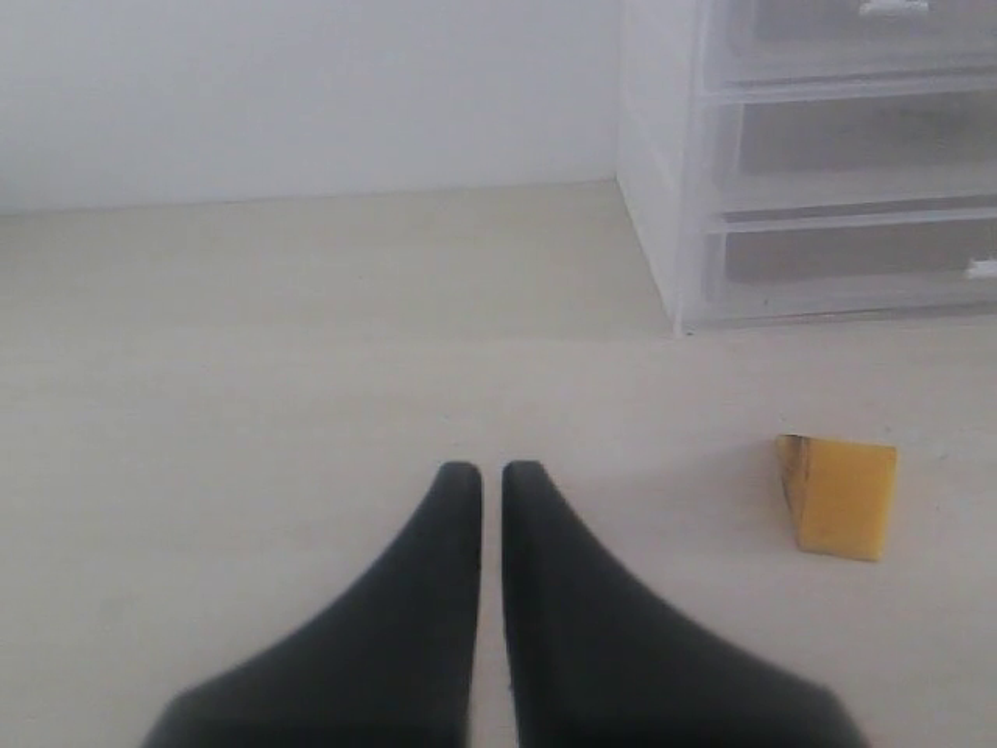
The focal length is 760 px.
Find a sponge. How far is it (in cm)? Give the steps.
Position in the image: (835, 482)
Edges: (825, 552), (838, 441)
Size in the image = sqrt((838 - 825)^2 + (552 - 441)^2) = 112 px
True size: about 5.0 cm
Distance = focal length * true size / size in the image = 760 * 5.0 / 112 = 33.9 cm
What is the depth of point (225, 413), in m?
0.438
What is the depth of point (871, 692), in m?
0.280
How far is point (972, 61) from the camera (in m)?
0.383
